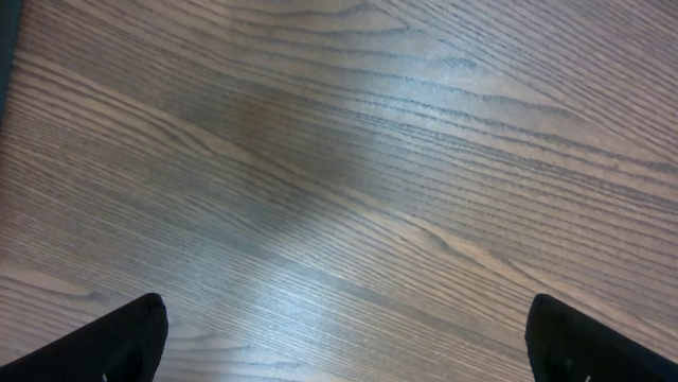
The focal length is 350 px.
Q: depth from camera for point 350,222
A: 27.0 centimeters.
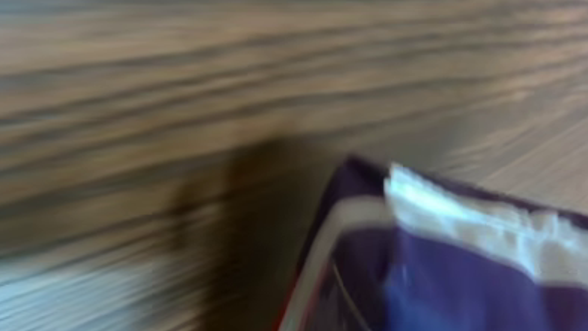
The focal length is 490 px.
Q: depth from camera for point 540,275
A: 8.8 centimeters.
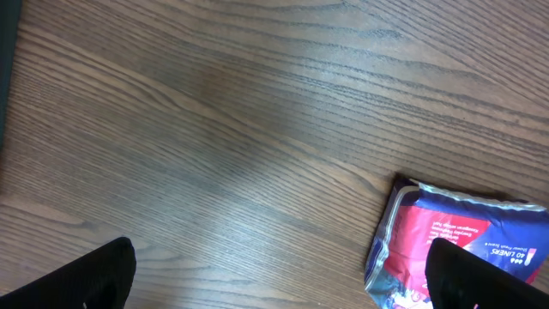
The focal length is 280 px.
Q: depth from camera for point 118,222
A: 28.2 centimeters.
